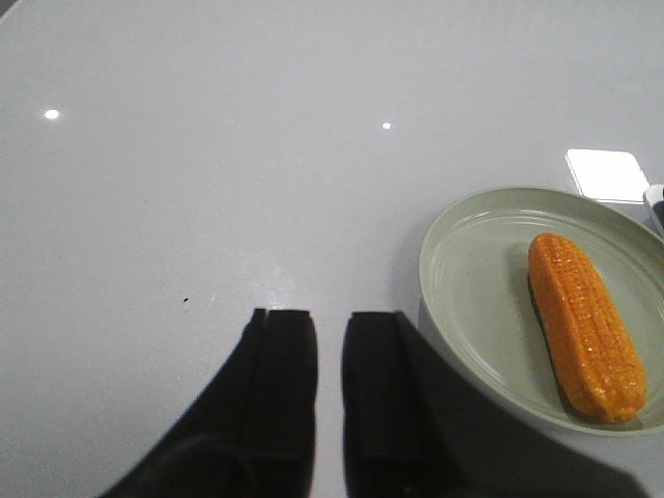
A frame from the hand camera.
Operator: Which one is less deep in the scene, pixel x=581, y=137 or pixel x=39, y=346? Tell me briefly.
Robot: Pixel x=39, y=346 is in front.
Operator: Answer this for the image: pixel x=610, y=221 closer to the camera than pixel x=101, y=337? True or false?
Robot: false
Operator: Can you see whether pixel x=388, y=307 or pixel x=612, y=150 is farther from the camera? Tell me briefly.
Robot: It's pixel x=612, y=150.
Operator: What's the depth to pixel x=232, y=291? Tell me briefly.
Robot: Estimated at 370 millimetres.
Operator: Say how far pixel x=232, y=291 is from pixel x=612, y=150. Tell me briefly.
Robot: Looks like 390 millimetres.
